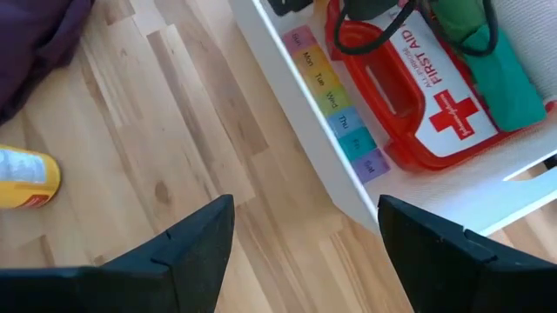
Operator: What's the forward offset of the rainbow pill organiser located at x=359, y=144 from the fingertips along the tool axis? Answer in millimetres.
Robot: 247 millimetres.
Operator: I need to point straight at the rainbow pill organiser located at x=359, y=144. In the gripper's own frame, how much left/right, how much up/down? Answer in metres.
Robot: Right: 0.083 metres, down: 0.059 metres.
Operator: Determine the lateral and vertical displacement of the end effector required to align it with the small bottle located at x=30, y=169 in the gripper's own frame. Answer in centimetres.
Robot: Left: 30.7 centimetres, down: 7.5 centimetres.
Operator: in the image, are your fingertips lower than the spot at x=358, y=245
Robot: No.
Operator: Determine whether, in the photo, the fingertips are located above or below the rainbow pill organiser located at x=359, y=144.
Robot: Below.
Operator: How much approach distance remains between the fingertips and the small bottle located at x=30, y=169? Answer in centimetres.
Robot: 20.2 centimetres.
